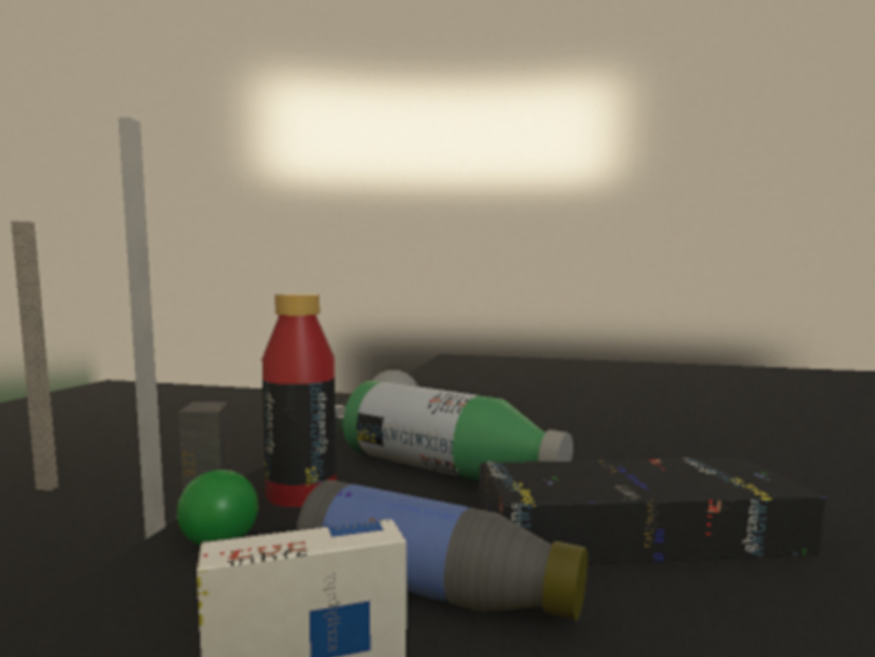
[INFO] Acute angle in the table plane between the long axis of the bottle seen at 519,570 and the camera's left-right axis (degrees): 25
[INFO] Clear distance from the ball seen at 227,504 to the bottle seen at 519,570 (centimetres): 4
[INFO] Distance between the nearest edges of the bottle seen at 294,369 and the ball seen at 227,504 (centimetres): 4
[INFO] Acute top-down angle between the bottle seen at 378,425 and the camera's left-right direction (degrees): 34
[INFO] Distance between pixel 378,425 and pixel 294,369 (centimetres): 10
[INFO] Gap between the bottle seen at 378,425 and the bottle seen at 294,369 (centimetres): 5
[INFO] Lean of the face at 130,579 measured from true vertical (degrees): 90
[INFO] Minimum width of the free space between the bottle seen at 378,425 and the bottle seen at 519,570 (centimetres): 10
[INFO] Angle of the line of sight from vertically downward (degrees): 85
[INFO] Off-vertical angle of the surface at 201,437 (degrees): 0
